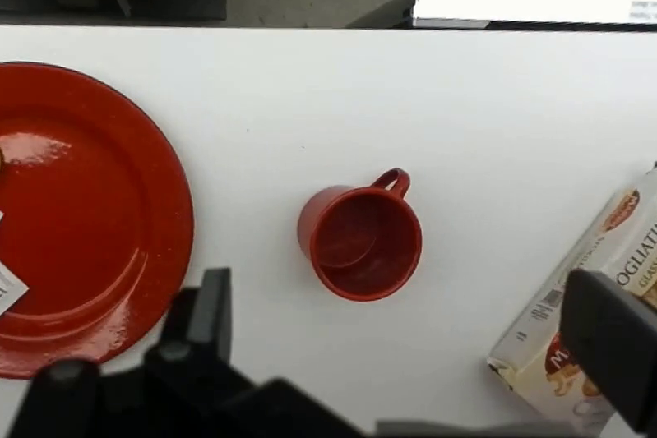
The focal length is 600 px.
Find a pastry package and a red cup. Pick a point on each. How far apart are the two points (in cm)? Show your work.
Pastry package: at (650, 245), depth ≈ 51.4 cm
Red cup: at (367, 247), depth ≈ 54.9 cm
Difference in the image plane ≈ 23.6 cm
Depth difference = 54.9 - 51.4 = 3.5 cm
Total distance = √(difference in the image plane² + depth difference²) = √(23.6² + 3.5²) = 23.9 cm
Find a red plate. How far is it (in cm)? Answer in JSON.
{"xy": [91, 200], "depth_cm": 50.9}
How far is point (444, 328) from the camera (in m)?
0.584
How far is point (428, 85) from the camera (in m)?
0.548
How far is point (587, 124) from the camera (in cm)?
58.0
